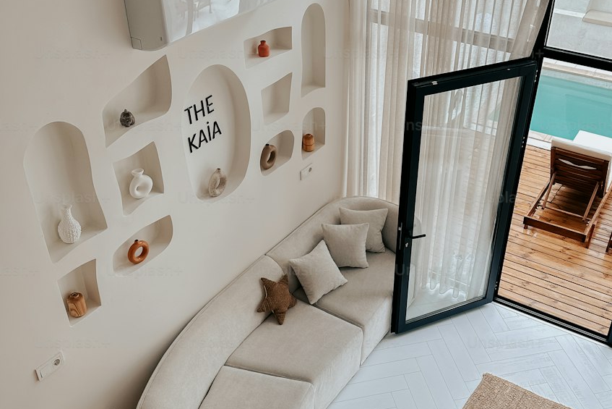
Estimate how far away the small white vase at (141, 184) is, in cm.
377.7
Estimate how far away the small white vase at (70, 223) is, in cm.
342.4
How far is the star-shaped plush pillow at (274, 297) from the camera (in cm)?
478.5
